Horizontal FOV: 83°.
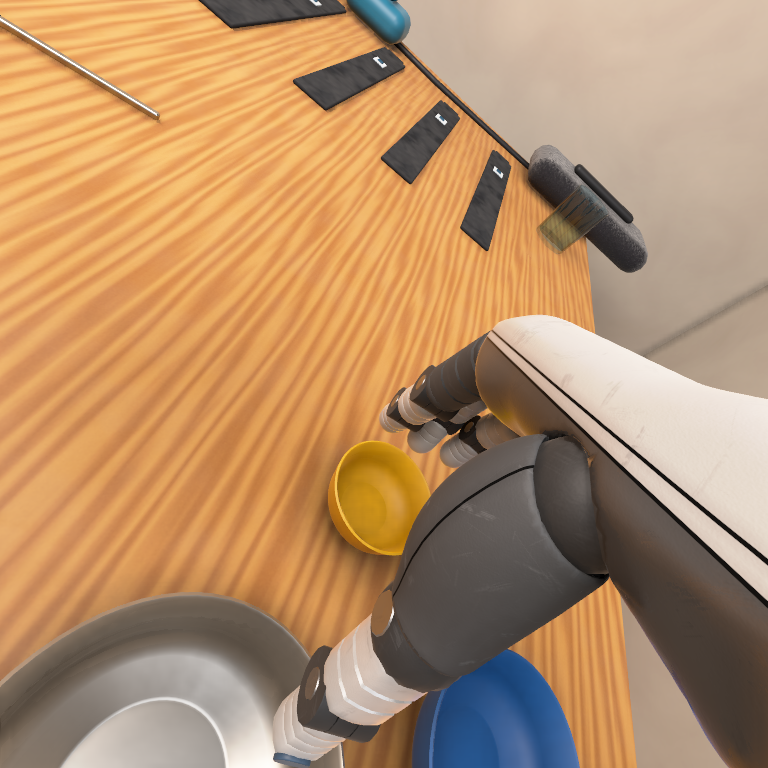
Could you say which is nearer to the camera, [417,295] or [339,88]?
[417,295]

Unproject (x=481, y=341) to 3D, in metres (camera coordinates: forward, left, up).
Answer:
(0.182, -0.041, 0.018)

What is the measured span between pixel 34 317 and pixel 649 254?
1.768m

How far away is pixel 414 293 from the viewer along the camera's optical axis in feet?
1.891

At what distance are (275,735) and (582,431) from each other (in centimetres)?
16.0

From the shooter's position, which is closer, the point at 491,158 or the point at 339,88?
the point at 339,88

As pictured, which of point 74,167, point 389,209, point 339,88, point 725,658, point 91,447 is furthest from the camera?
point 339,88

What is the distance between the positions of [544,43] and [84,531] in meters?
1.602

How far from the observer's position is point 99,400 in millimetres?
294

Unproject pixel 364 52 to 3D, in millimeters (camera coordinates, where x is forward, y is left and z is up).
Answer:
(951, 43, 724)

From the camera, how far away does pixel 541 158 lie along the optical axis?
43.54 inches

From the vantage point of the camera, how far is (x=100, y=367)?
30.5 cm

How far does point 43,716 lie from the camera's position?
0.197 metres

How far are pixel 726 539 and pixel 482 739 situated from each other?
34.2 cm

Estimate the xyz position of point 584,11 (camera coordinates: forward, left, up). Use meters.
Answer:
(1.192, -0.549, 1.020)

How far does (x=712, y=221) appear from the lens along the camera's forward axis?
142.6cm

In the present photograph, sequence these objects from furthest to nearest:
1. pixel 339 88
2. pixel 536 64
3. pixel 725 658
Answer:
pixel 536 64
pixel 339 88
pixel 725 658

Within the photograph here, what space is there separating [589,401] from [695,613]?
46 millimetres

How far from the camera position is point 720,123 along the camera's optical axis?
1262 mm

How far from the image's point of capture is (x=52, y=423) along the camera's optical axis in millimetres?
272

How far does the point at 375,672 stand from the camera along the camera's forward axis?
0.127 m

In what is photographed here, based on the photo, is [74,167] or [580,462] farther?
[74,167]

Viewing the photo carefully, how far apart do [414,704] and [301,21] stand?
1.082 m
